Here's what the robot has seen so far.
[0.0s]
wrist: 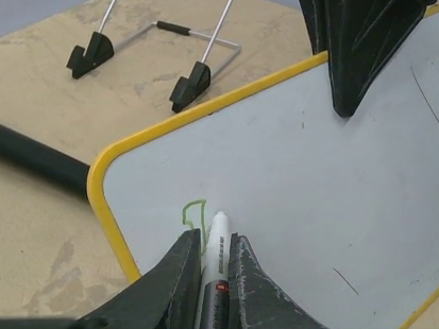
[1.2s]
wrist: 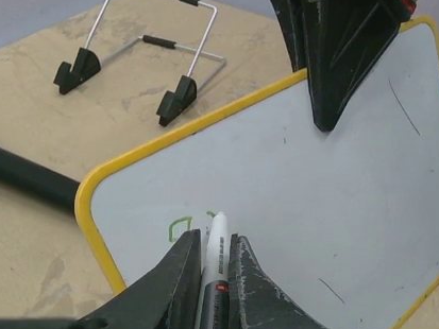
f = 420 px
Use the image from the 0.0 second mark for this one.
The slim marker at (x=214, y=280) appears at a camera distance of one hundred twenty-nine millimetres.
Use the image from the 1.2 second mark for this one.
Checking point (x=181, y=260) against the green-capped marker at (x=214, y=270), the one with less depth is point (x=181, y=260).
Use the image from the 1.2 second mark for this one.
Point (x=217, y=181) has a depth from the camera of two hundred fifteen millimetres.
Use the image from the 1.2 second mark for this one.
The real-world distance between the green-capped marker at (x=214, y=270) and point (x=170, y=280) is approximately forty-three millimetres.
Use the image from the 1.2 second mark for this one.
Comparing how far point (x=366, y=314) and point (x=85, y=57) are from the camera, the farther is point (x=85, y=57).
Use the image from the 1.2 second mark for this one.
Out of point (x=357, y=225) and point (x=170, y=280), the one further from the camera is point (x=357, y=225).
